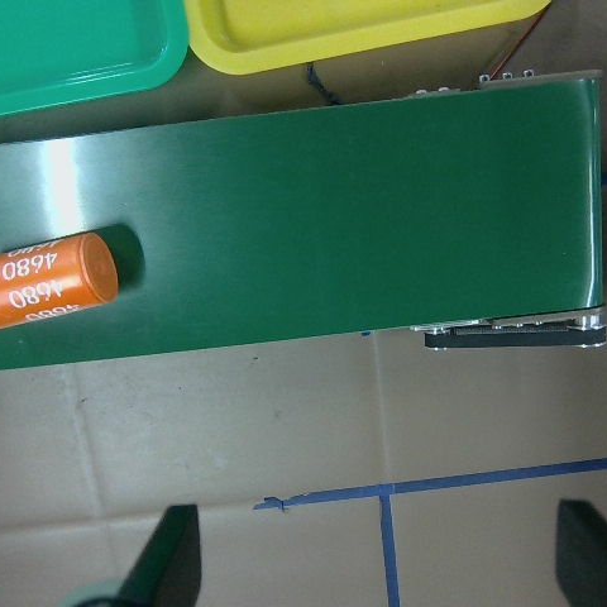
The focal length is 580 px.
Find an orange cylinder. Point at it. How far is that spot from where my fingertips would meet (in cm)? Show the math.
Where the fingertips would meet: pixel (375, 519), depth ≈ 16.0 cm
Orange cylinder: pixel (60, 277), depth ≈ 35.5 cm
Ahead = object depth − fingertip depth = 35.5 − 16.0 = 19.5 cm
Right of the fingertips ≈ -17.9 cm
Down from the fingertips ≈ -7.3 cm
Distance = √(ahead² + right² + down²) = √(19.5² + (-17.9)² + (-7.3)²) = 27.5 cm
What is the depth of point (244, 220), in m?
0.38
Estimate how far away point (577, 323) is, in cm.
41.0
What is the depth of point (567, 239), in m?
0.39
